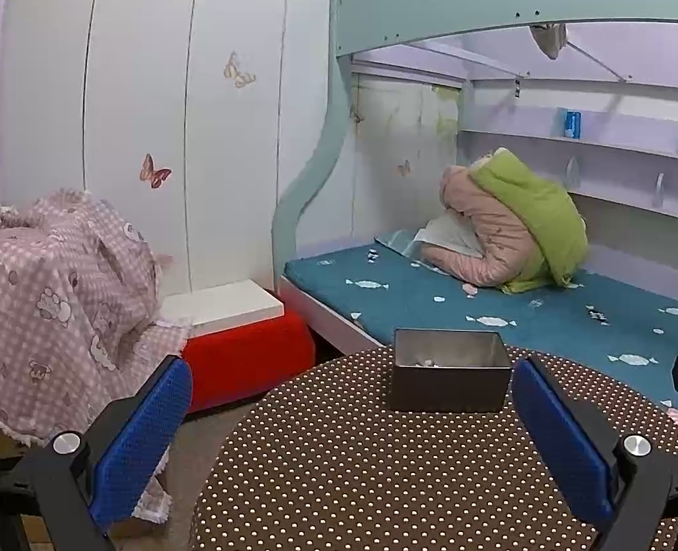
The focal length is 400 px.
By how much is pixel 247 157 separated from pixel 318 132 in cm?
34.6

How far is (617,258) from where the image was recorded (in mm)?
1550

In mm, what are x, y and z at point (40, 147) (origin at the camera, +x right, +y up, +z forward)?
(-1056, 424, 1069)

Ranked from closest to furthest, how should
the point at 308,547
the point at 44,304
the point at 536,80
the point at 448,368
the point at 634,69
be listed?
the point at 308,547
the point at 448,368
the point at 44,304
the point at 634,69
the point at 536,80

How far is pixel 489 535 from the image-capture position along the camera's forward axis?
0.945 feet

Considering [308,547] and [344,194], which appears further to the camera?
[344,194]

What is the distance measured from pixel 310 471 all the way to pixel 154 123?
4.448 ft

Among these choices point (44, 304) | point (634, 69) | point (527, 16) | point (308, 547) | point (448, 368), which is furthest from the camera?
point (634, 69)

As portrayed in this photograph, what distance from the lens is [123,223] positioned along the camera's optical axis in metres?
1.13

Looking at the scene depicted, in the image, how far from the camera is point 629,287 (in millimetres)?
1478

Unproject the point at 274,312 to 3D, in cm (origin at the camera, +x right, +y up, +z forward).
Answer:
(-23.8, -13.8, 146.6)

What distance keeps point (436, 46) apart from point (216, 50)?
873 mm

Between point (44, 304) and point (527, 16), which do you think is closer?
point (44, 304)

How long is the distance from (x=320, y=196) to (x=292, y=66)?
0.59 m

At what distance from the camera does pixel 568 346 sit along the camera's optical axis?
42.89 inches

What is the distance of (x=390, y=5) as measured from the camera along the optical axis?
122.1 cm

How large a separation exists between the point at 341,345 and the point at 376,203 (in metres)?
0.84

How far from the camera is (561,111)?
62.23 inches

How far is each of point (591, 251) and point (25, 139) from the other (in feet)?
7.97

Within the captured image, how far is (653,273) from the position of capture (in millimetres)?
1402

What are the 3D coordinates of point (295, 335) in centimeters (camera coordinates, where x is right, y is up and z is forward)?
(-16.5, -22.5, 149.9)

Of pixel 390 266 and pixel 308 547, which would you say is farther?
pixel 390 266

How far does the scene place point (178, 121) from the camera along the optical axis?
134.9cm
